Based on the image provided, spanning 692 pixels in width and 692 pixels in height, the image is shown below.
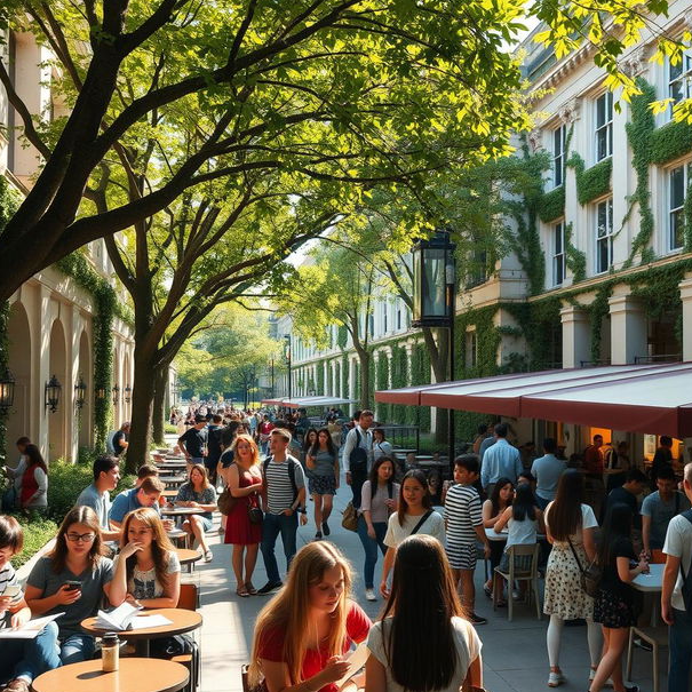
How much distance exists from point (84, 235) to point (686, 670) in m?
6.19

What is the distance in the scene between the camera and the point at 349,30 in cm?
974

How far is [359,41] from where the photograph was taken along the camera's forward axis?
34.2 feet

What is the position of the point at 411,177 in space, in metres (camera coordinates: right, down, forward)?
(0.74, -1.91, 9.34)

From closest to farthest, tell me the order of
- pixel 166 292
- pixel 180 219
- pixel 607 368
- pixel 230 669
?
1. pixel 230 669
2. pixel 607 368
3. pixel 180 219
4. pixel 166 292

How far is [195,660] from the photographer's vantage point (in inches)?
228

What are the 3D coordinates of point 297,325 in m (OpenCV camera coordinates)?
(-1.56, -0.67, 26.55)

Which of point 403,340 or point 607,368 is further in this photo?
point 403,340

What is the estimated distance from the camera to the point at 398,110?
10.6 metres

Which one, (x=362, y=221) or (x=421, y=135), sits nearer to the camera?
(x=421, y=135)

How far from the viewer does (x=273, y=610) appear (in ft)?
12.6

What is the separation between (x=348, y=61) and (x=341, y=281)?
26.3 metres

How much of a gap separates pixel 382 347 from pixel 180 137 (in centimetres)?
2979

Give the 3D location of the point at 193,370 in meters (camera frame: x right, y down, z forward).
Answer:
(-14.06, 2.22, 75.49)

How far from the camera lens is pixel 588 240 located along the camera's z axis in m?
24.0

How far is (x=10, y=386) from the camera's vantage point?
13.2 meters

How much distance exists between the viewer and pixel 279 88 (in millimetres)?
11953

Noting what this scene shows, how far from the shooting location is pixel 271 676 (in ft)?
12.4

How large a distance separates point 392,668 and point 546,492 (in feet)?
29.5

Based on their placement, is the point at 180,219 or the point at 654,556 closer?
the point at 654,556

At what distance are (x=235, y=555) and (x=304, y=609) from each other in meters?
6.51

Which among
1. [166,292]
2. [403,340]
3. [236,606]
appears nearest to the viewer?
[236,606]

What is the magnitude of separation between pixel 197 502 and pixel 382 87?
20.5ft
